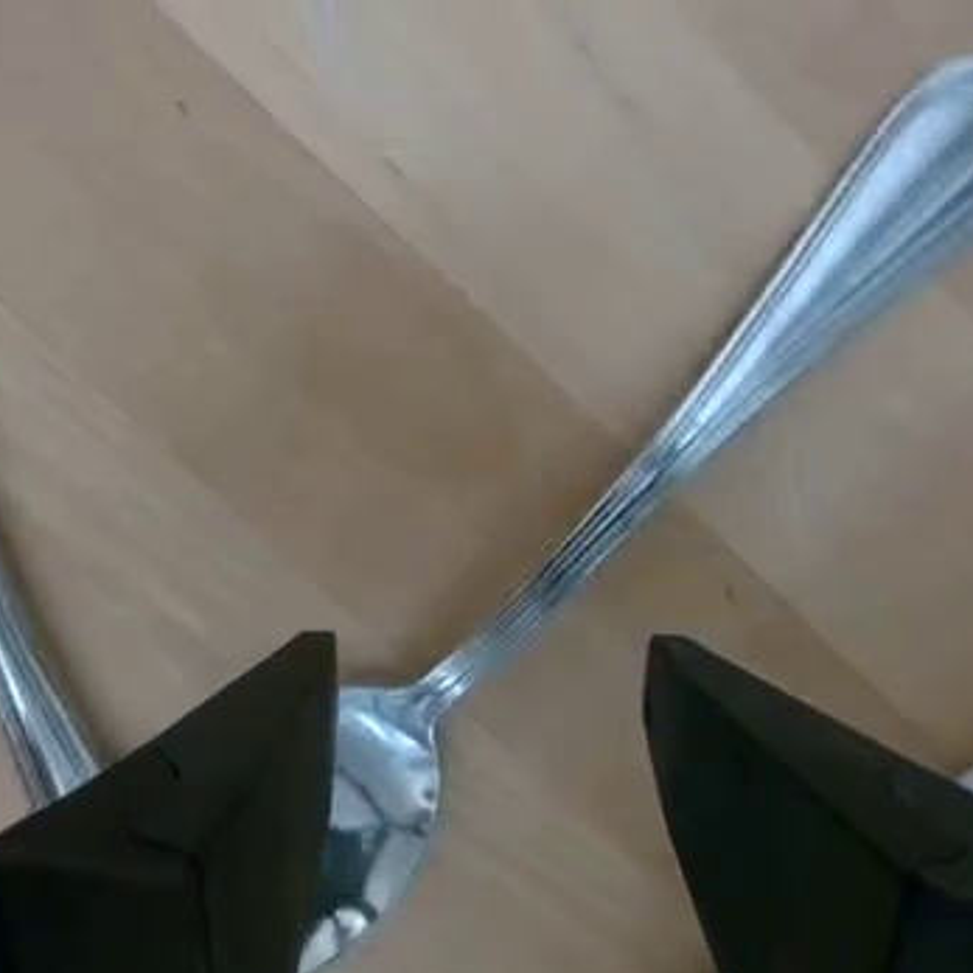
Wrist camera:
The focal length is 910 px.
Which side of the spoon located at (951,155) would I tap, right or left as seen in the image, to move it farther from the slim shiny handle located at (54,758)?
Left.

If this photo were printed as a transparency, would the slim shiny handle located at (54,758) appear on the left or right when viewed face-down?
Right.

In a vertically flipped version of this photo, is the spoon located at (951,155) on the left or right?
Right.

Scrolling through this picture from its lower end, which of the slim shiny handle located at (54,758) or the spoon located at (951,155) do you come across first?
The slim shiny handle.

Which has less clearance from the photo's bottom edge, the slim shiny handle located at (54,758) or the spoon located at (951,155)?
The slim shiny handle.

